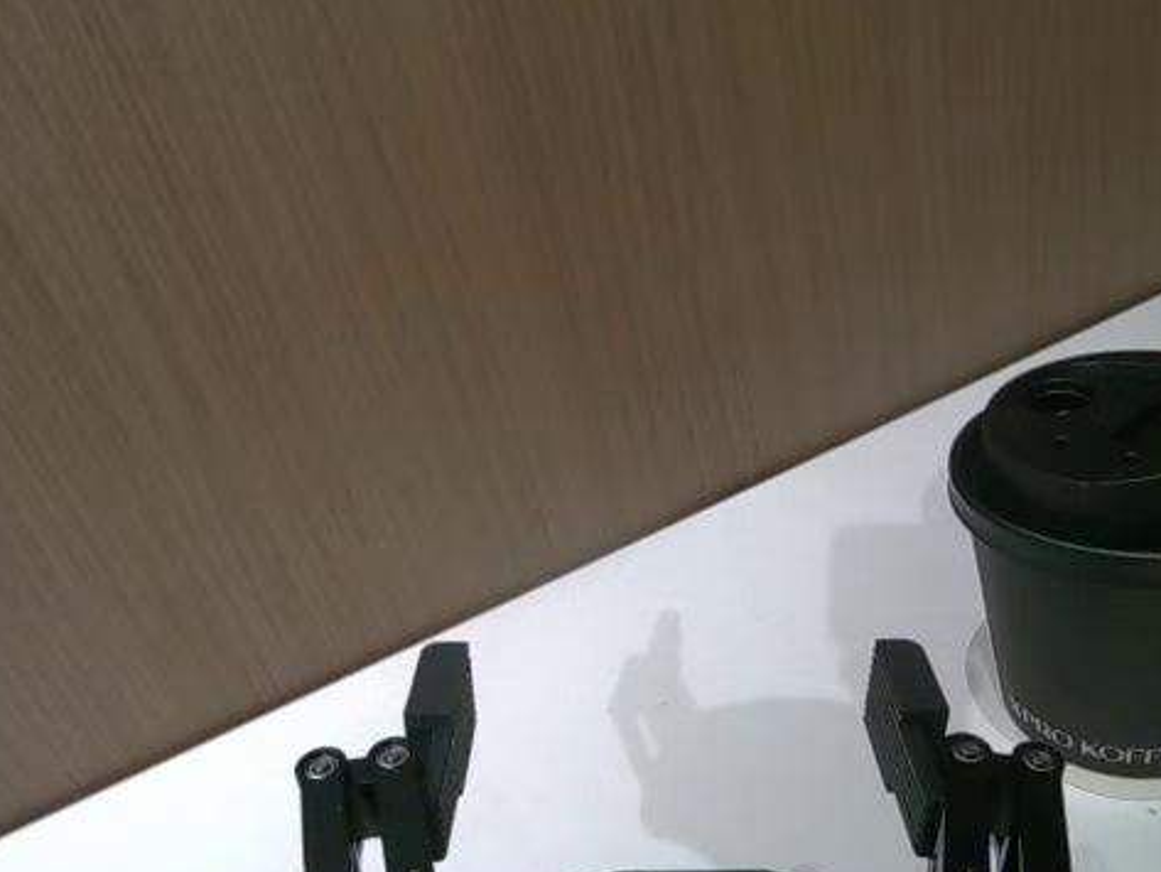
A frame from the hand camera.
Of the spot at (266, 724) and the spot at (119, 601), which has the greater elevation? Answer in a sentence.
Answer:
The spot at (119, 601) is higher.
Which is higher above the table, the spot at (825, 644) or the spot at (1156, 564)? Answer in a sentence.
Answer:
The spot at (1156, 564) is higher.
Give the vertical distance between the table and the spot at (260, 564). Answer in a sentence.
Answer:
It's 6.5 centimetres up.
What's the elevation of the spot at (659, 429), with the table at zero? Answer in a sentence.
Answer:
Its height is 4.8 centimetres.
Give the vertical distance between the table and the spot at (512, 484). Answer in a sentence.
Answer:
Its height is 5.3 centimetres.
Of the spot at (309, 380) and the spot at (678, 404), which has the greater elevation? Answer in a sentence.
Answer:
It's the spot at (309, 380).
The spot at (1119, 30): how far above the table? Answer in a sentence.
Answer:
Its height is 14.8 centimetres.
